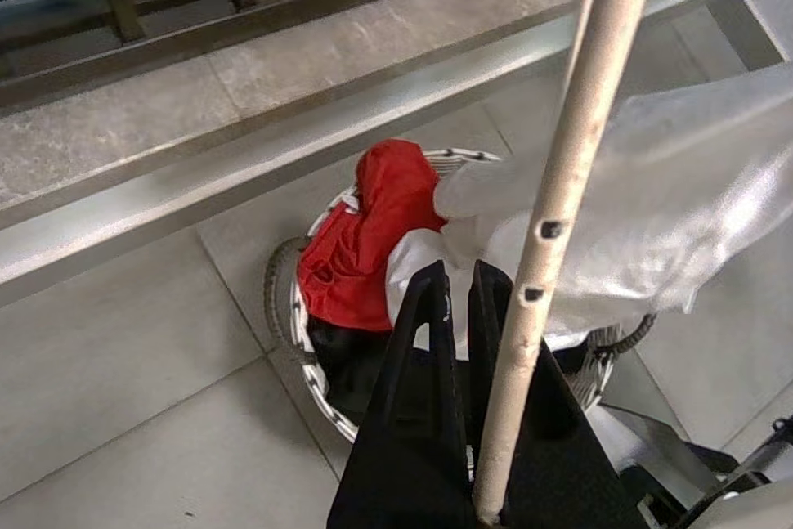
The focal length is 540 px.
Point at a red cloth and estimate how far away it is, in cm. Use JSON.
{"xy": [342, 262], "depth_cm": 54.3}
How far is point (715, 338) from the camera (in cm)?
109.6
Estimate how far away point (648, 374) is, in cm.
102.9
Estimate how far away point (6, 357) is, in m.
0.733
